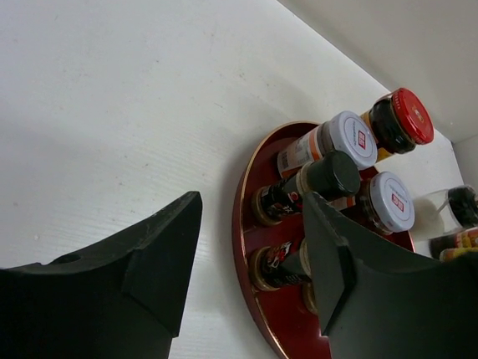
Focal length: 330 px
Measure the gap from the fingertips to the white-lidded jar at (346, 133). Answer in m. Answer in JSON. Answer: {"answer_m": 0.186}
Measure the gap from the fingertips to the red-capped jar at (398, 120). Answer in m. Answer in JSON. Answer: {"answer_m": 0.234}
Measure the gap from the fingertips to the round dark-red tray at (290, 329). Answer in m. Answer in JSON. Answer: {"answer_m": 0.206}
